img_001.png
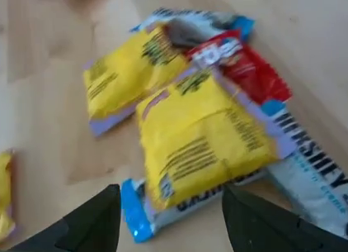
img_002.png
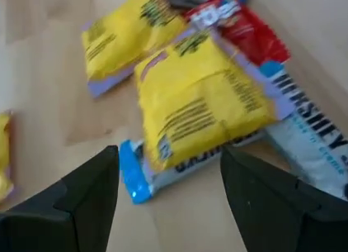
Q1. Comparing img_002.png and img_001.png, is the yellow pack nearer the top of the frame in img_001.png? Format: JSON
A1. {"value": "no"}

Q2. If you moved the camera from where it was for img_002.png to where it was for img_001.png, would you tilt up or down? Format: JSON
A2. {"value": "up"}

